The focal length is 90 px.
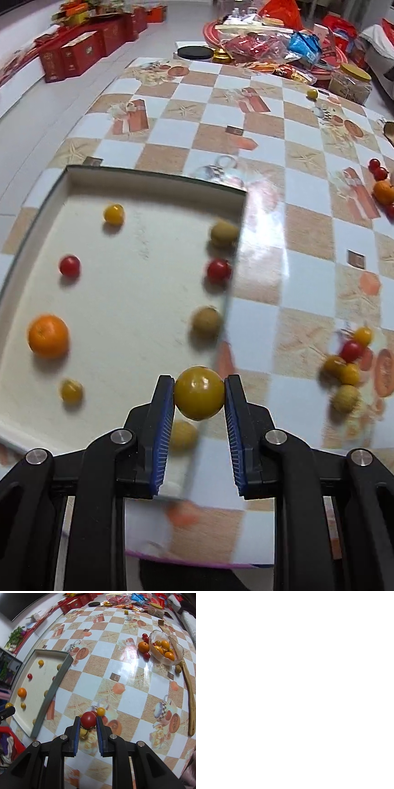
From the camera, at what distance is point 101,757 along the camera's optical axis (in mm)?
186

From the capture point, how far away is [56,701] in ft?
0.827

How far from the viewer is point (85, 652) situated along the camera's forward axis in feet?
0.935

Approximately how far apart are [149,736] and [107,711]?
12.6 cm

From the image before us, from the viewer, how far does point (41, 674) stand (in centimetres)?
29.1

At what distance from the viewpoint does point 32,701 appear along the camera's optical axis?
0.264m

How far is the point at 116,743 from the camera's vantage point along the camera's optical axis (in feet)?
0.207

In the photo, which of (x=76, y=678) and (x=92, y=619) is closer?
(x=76, y=678)

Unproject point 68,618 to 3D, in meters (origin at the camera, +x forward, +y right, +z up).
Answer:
(0.389, -0.155, 0.417)

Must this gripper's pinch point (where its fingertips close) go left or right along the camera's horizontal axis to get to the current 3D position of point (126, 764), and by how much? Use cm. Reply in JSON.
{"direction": "right", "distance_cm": 3.3}

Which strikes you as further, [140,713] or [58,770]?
[140,713]

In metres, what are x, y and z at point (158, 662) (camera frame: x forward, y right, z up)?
(0.231, 0.188, 0.088)

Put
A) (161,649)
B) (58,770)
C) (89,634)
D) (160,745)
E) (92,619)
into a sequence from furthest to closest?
(92,619)
(89,634)
(161,649)
(160,745)
(58,770)

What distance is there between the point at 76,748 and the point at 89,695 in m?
0.180

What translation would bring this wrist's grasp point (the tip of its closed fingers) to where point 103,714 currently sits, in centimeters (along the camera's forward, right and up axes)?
(8.2, 2.7, -1.1)

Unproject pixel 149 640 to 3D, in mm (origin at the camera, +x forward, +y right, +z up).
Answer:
(213, 153, 147)

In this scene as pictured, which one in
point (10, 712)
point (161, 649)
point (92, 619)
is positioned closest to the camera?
point (10, 712)

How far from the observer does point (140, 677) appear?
229 millimetres

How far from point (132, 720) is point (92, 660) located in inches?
7.93

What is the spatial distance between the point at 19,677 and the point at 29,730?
22.8 cm

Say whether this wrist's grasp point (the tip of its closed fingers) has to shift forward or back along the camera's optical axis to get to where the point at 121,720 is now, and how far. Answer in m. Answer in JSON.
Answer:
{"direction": "forward", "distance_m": 0.081}

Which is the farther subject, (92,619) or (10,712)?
(92,619)

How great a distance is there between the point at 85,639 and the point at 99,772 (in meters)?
0.425

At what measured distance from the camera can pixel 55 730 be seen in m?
0.226

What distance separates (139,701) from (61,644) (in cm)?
34.7

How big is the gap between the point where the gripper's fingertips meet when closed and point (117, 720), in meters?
0.104

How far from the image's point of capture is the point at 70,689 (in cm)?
25.4
